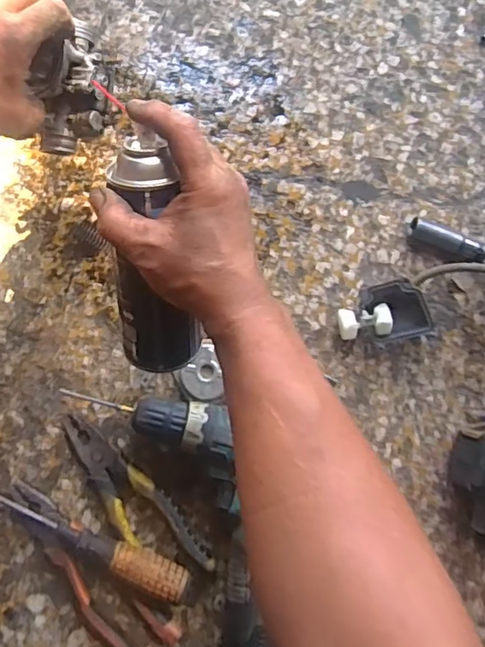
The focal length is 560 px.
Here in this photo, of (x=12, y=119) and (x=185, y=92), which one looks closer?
(x=12, y=119)

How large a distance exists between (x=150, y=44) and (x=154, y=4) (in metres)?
0.052

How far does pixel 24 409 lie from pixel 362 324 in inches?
13.79

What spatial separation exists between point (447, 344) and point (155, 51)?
17.91 inches

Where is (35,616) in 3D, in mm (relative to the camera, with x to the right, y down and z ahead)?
(-197, 259, 587)

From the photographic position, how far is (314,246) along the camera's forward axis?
62.3 cm

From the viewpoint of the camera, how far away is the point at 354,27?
62.8 centimetres

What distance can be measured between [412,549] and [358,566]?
3.0 centimetres

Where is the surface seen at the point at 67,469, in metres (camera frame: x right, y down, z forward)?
(-0.177, 0.135, 0.593)

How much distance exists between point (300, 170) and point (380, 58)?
17.2 centimetres

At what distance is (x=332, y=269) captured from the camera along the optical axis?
626mm

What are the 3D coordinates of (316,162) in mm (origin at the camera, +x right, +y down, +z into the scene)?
(82, -185, 626)

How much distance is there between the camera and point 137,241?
32.3 cm

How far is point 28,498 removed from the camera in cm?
57.4

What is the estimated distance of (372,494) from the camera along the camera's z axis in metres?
0.324

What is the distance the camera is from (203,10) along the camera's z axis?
0.608m

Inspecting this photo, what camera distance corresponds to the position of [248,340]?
13.07 inches

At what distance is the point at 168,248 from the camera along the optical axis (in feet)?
1.059

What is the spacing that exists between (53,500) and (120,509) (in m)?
0.067
